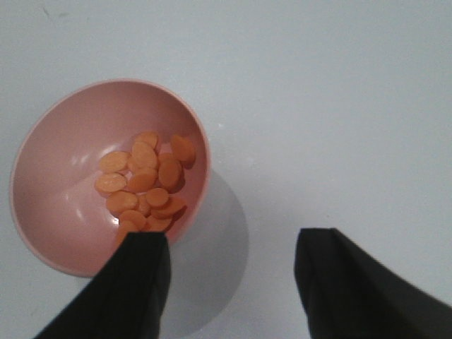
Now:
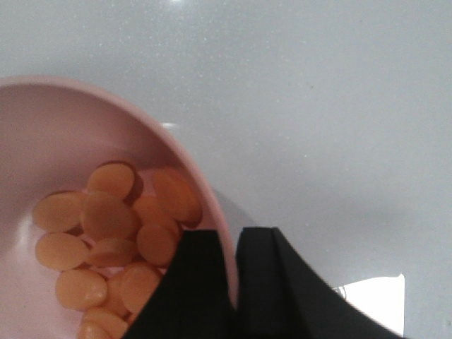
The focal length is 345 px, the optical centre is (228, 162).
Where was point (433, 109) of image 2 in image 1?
[325, 115]
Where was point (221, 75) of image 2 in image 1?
[223, 95]
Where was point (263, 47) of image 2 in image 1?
[245, 84]
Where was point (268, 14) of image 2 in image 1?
[248, 70]
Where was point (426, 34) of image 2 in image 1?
[322, 83]
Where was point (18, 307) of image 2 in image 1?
[97, 202]
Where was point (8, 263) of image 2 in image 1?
[95, 179]
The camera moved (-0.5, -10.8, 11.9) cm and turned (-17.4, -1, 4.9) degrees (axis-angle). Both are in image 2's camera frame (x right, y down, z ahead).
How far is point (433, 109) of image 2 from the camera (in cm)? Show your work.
Match in image 1: (325, 115)
Lens distortion: small
Corrected for the turn = (325, 115) rotated by (17.4, 1, -4.9) degrees = (332, -10)
Disparity in y = -10 − 109 = -119 px
Pixels from centre = -10 − 162 = -172 px
Depth = (focal length × move down − pixels from centre × move ahead) / disparity = (345 × (-10.8) − (-172) × 11.9) / (-119) = (-3726 − (-2046.8)) / (-119) = -1679.2 / (-119) = 14.1 cm
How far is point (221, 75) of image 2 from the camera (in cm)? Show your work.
Match in image 1: (223, 95)
Lens distortion: small
Corrected for the turn = (223, 95) rotated by (17.4, 1, -4.9) degrees = (218, -24)
Disparity in y = -24 − 75 = -99 px
Pixels from centre = -24 − 162 = -186 px
Depth = (focal length × move down − pixels from centre × move ahead) / disparity = (345 × (-10.8) − (-186) × 11.9) / (-99) = (-3726 − (-2213.4)) / (-99) = -1512.6 / (-99) = 15.3 cm
